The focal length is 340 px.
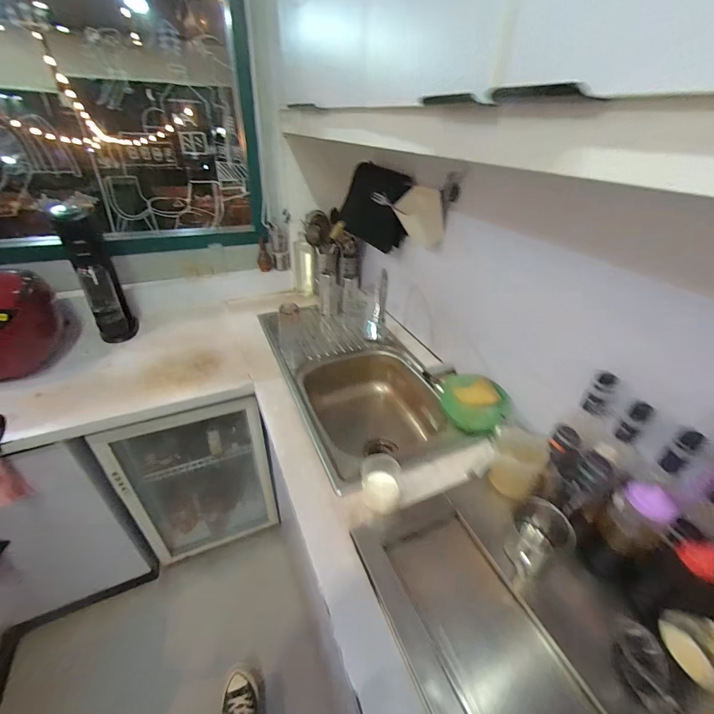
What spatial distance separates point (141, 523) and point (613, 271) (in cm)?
167.1

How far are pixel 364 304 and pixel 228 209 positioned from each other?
694 millimetres

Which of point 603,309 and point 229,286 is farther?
point 229,286

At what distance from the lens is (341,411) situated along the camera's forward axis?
3.785 ft

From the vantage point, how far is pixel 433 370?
3.465 ft

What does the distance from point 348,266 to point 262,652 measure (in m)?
1.716

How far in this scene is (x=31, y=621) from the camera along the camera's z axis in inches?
46.49

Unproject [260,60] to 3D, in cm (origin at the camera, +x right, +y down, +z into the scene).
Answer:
(-31.8, -97.9, 110.8)

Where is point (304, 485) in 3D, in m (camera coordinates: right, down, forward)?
(-0.110, 0.271, 0.711)

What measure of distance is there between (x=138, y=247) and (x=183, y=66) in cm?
61.4

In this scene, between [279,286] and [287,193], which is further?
[279,286]

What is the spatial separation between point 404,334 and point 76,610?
1602 millimetres

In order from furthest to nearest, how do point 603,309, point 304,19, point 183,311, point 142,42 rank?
point 183,311 → point 142,42 → point 304,19 → point 603,309

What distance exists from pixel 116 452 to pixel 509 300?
122.2 cm

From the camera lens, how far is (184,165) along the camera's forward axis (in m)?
1.232

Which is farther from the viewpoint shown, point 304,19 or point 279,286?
point 279,286

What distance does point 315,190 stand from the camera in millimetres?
1334

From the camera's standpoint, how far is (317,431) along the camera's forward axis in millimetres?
837

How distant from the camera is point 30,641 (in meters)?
1.178

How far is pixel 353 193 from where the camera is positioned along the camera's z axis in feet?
4.207

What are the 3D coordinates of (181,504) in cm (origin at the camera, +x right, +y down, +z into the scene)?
(-70.3, 59.2, 134.6)

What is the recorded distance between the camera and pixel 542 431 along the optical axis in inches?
30.74

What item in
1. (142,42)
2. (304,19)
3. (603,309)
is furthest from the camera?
(142,42)
